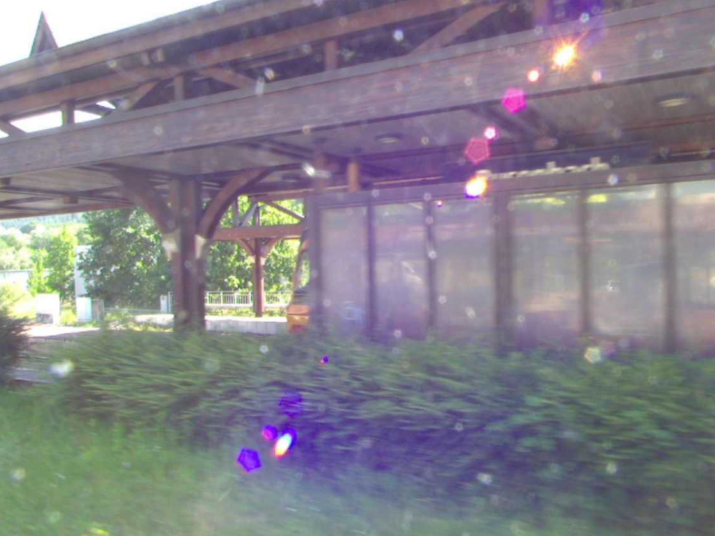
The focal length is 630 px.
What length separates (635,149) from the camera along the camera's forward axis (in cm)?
694

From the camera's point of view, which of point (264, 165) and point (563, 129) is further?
point (264, 165)

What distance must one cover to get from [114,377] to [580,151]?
4.71 metres

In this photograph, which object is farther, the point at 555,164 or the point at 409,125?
the point at 555,164

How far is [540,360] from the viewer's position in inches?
161

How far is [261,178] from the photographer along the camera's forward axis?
818 centimetres

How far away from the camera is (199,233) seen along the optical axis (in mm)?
8647

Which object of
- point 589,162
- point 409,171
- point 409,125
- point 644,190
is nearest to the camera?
point 644,190

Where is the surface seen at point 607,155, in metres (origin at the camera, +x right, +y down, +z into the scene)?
(2.34, -1.02, 5.82)

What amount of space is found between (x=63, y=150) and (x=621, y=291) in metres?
5.92

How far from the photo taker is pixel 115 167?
7.56 meters

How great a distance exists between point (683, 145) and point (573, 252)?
3.01 m

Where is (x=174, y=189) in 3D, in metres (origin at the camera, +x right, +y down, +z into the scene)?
(-2.49, -1.03, 8.68)

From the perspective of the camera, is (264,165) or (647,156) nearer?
(647,156)

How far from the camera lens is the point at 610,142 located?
6.64 m

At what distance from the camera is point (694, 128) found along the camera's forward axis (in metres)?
6.03

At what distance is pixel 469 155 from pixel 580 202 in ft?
8.54

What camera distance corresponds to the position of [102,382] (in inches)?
221

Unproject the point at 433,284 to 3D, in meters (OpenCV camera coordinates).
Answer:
(0.65, 0.14, 5.35)

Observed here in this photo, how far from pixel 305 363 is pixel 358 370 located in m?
0.43

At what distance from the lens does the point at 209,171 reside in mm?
8086

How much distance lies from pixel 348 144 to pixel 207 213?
3.23m

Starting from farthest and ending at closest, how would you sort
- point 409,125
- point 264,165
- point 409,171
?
point 409,171 > point 264,165 > point 409,125
